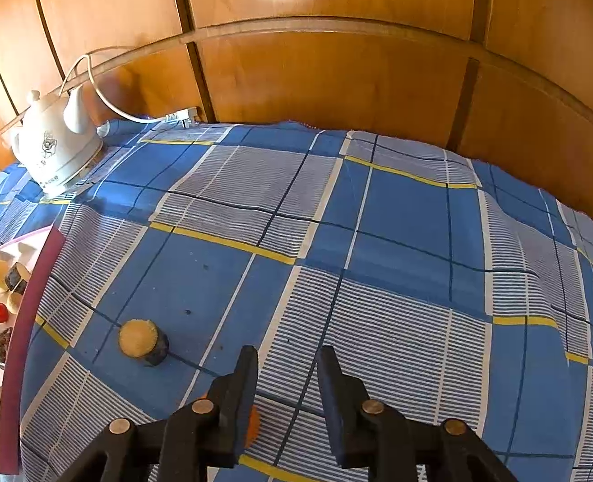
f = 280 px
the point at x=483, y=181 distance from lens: 29.3 centimetres
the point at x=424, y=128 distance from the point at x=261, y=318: 33.3 centimetres
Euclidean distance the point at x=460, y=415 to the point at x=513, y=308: 10.7 centimetres
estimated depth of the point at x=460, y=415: 14.0 centimetres
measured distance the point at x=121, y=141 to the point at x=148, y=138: 8.7 centimetres
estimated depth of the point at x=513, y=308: 18.2 centimetres
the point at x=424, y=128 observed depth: 34.0 centimetres
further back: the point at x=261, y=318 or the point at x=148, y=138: The point at x=148, y=138
